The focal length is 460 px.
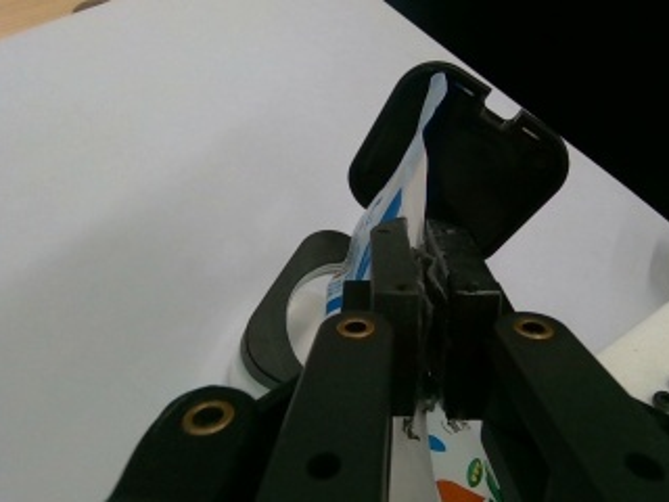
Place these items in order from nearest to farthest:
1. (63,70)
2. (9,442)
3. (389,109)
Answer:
(389,109) → (9,442) → (63,70)

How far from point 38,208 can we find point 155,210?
0.189ft

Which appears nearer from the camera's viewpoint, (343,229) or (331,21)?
(343,229)

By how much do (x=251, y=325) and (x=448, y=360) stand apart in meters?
0.105

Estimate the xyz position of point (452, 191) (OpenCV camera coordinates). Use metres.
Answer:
(0.048, -0.024, 0.181)

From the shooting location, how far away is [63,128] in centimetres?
28.5

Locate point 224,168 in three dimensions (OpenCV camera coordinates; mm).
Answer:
(-72, -55, 306)

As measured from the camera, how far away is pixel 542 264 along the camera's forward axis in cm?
35.3

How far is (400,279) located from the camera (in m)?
0.086

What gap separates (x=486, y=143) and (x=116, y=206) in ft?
0.689

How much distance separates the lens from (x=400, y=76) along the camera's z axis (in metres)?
0.413

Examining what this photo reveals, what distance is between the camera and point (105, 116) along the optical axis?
29.8 centimetres

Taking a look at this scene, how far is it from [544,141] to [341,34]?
310mm

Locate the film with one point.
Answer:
(400,206)

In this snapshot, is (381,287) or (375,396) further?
(381,287)

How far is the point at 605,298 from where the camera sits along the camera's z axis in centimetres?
35.7

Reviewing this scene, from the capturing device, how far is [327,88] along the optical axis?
14.74 inches

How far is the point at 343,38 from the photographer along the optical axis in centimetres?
41.5
